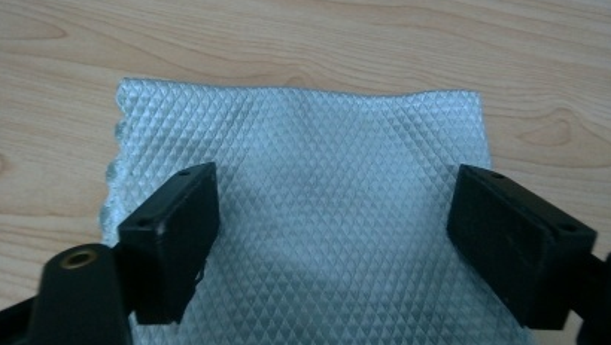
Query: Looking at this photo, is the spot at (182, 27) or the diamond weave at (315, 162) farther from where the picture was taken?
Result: The spot at (182, 27)
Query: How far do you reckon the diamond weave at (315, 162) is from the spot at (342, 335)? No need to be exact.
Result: 0.04 meters
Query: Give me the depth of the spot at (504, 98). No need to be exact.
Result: 0.13 meters
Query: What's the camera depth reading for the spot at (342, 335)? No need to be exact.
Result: 0.08 meters
